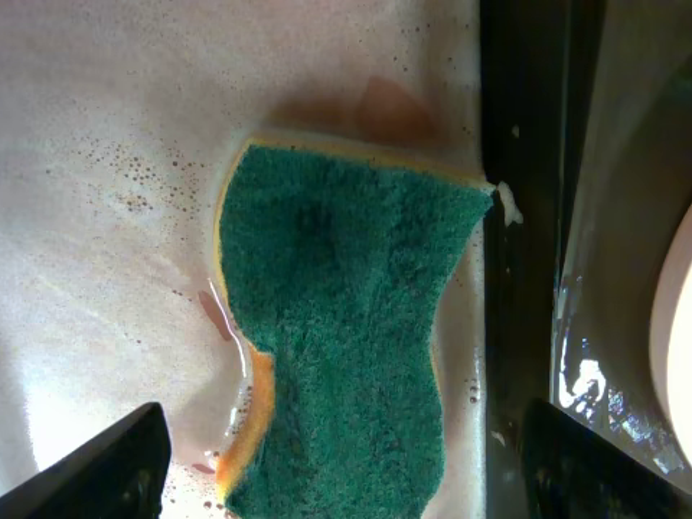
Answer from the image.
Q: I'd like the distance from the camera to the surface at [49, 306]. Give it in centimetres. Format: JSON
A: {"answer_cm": 14.3}
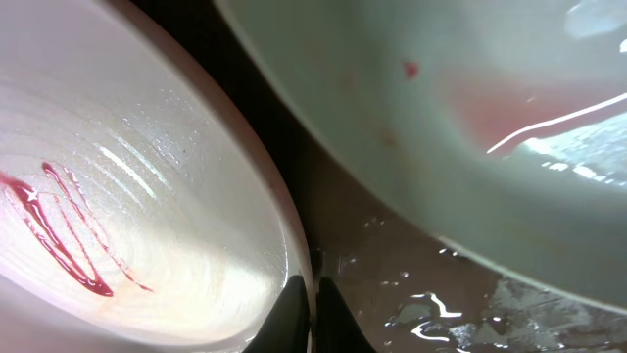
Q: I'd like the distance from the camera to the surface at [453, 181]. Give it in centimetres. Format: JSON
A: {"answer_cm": 7.4}
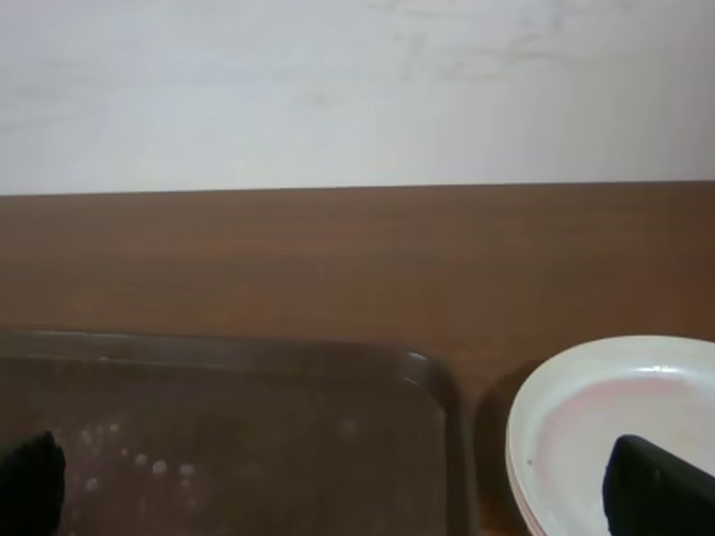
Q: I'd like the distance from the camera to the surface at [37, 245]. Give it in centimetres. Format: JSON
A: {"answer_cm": 54.0}
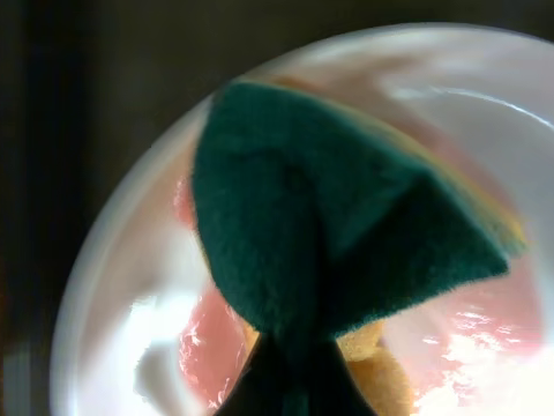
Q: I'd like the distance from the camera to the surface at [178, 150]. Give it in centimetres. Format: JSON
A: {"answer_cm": 10.2}
